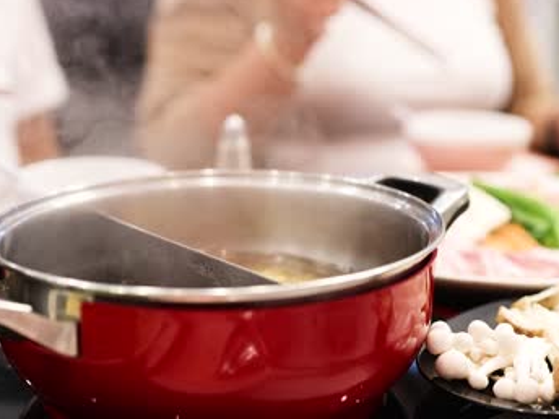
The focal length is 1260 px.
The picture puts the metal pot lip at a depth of 2.4 feet.
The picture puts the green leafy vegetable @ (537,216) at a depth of 3.9 feet.
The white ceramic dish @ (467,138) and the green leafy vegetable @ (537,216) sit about 0.8 feet from each other.
